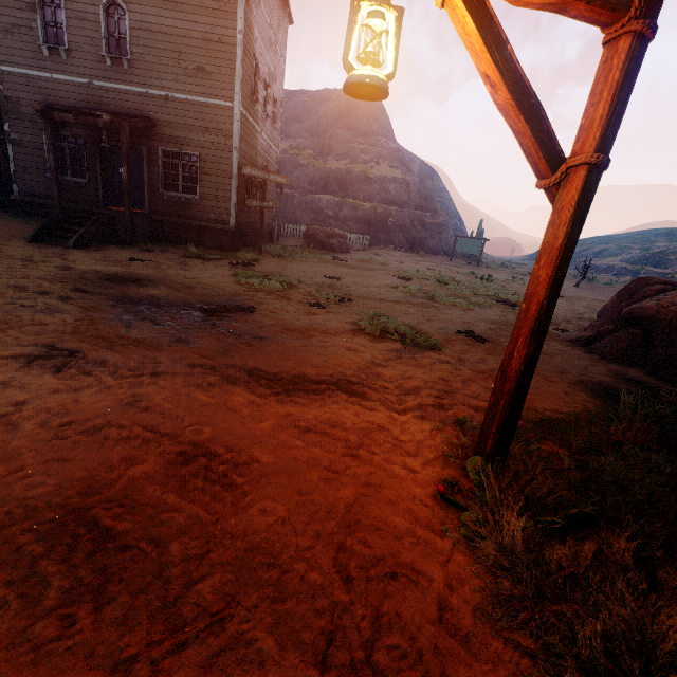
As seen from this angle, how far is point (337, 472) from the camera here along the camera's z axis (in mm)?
2504

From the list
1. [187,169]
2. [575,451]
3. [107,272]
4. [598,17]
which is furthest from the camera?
[187,169]

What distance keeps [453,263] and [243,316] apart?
23.5 metres

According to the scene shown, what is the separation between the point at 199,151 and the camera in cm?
1206

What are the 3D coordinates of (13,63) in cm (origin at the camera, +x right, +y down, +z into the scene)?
(-1083, -914, 1127)

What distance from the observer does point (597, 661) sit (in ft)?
4.10

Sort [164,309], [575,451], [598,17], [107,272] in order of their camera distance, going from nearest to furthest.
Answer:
[598,17] < [575,451] < [164,309] < [107,272]

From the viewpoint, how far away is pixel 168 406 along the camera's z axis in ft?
9.77

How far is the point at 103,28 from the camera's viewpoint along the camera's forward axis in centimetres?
1091

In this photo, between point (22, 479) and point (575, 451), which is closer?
point (22, 479)

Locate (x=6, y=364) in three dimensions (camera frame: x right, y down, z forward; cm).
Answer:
(-323, 25, 329)

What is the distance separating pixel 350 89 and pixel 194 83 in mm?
13104

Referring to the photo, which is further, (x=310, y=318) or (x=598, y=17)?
(x=310, y=318)

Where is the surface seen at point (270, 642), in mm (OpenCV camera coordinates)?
(-290, 1291, 1437)

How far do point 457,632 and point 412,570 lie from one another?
324mm

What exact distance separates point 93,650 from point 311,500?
3.90 feet

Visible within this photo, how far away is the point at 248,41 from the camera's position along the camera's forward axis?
11680mm

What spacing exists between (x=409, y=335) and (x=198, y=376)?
11.7 ft

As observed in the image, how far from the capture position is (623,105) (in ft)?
6.19

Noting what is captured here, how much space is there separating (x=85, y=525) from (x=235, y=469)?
2.80ft

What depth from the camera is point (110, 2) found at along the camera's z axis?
35.3ft

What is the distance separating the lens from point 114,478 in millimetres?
2154
